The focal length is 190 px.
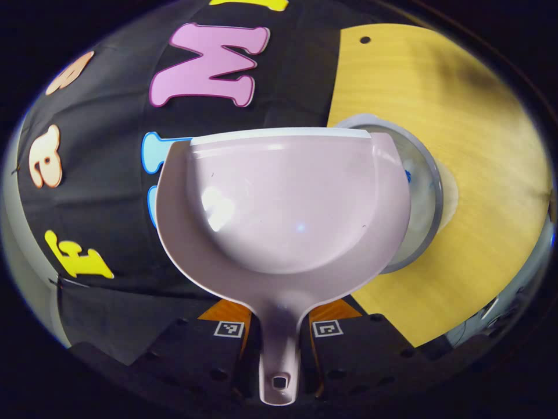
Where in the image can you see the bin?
[423,192]

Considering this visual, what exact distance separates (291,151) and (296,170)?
18 mm

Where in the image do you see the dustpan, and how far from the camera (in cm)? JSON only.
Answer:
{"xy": [283, 204], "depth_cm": 13.6}

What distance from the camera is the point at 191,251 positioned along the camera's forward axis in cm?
11.6

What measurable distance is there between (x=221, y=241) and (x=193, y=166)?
73mm

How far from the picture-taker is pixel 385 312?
0.341 metres

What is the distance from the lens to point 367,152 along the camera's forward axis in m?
0.132

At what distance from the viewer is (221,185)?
0.139 metres

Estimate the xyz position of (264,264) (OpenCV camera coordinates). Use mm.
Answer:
(-11, 46, 132)

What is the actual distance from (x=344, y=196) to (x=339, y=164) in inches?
1.11

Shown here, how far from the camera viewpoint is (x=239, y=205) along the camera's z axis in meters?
0.138

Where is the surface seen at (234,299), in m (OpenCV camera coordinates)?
(-0.027, 0.061, 0.097)

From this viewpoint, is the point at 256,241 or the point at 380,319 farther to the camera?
the point at 256,241

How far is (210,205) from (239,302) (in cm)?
8.5

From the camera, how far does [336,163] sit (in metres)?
0.134

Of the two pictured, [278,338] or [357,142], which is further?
[357,142]

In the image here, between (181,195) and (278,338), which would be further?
(181,195)

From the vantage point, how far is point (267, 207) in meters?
0.136

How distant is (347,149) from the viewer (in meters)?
0.132
